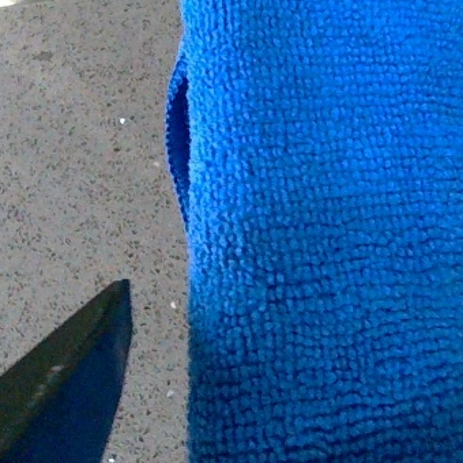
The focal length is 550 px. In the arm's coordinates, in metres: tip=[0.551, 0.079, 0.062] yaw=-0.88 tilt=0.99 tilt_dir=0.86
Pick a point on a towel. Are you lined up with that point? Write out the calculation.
Towel: pixel (403, 210)
Where the gripper would land, going straight down: (312, 303)
Gap right in the picture ≈ 0.017 m
Gap up in the picture ≈ 0.012 m
Picture right, in the arm's axes = (cos(yaw), sin(yaw)) = (cos(-0.88), sin(-0.88)) = (0.637, -0.771)
Picture up, in the arm's axes = (-sin(yaw), cos(yaw)) = (0.771, 0.637)
Move = gap right * picture right + gap up * picture up = 0.017 * (0.637, -0.771) + 0.012 * (0.771, 0.637) = (0.020, -0.005) m
Target = tip + move = (0.551, 0.079) + (0.020, -0.005) = (0.571, 0.074) m
Distance to move = sqrt(0.020^2 + (-0.005)^2) = 0.021 m
Lined up (within 0.02 m)? 0.021 >= 0.02, so no
